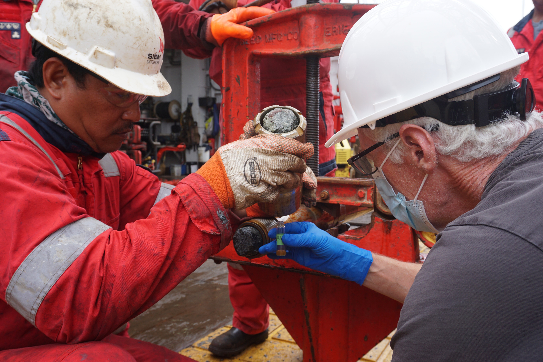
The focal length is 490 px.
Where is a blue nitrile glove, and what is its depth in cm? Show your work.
Pixel: (321, 251)
Edges: (268, 234), (369, 267)
Apparent size = sqrt((369 - 268)^2 + (267 - 234)^2) = 106 px
Real size ≈ 16.8 cm
Distance from the camera = focal length * real size / apparent size = 490 * 16.8 / 106 = 77.7 cm
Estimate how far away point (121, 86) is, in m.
0.720
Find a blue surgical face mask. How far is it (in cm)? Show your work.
Pixel: (400, 203)
Edges: (377, 168), (436, 233)
Apparent size = sqrt((436 - 377)^2 + (233 - 168)^2) = 88 px
Real size ≈ 12.0 cm
Distance from the camera = focal length * real size / apparent size = 490 * 12.0 / 88 = 66.8 cm
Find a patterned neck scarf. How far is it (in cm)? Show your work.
Pixel: (34, 98)
Edges: (14, 75), (78, 137)
Apparent size = sqrt((78 - 14)^2 + (137 - 75)^2) = 89 px
Real size ≈ 13.0 cm
Distance from the camera = focal length * real size / apparent size = 490 * 13.0 / 89 = 71.6 cm
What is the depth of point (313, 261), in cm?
79.2
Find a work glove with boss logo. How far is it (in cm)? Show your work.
Pixel: (255, 169)
Edges: (209, 182), (312, 153)
Apparent size = sqrt((312 - 209)^2 + (182 - 153)^2) = 107 px
Real size ≈ 14.9 cm
Distance from the camera = focal length * real size / apparent size = 490 * 14.9 / 107 = 68.2 cm
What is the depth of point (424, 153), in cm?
59.0
